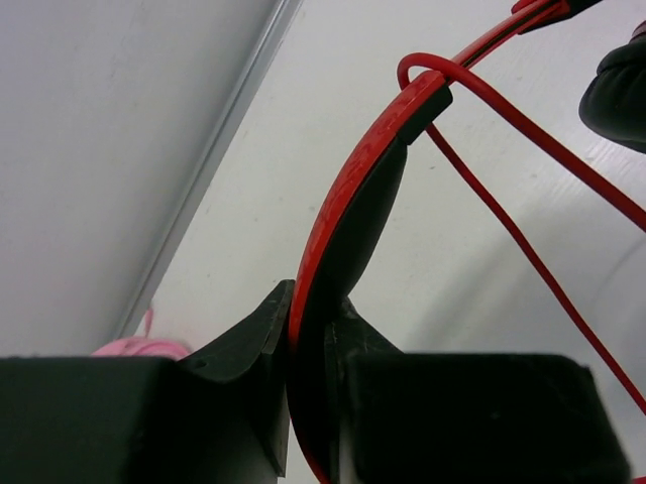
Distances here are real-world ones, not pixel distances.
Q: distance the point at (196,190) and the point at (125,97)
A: The distance is about 5.8in.
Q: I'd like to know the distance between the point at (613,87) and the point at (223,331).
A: ~18.6in
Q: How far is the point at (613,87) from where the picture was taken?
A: Around 4.6in.
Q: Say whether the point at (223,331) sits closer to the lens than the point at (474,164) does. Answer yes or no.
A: No
